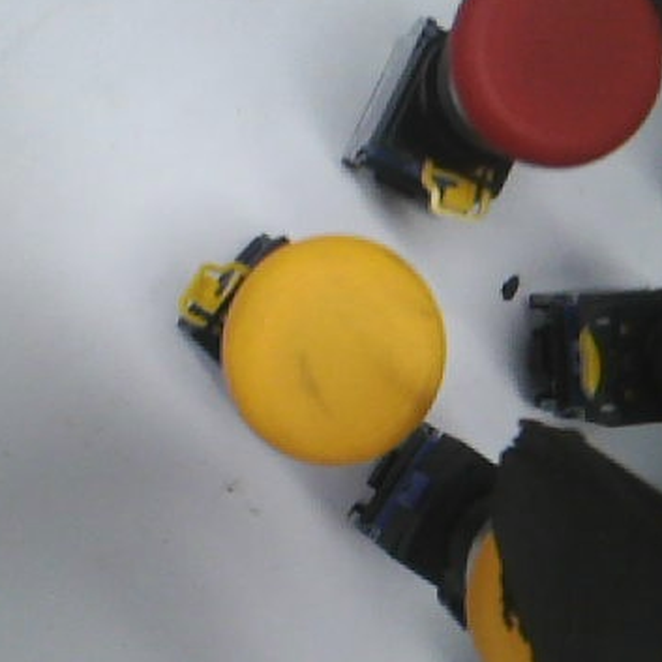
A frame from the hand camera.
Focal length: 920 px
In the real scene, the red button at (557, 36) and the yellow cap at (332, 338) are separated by 6.4 centimeters, point to point.
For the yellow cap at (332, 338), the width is 3.8 centimeters.
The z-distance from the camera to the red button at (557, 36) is 15.8 centimeters.
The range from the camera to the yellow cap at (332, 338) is 15.2 centimeters.
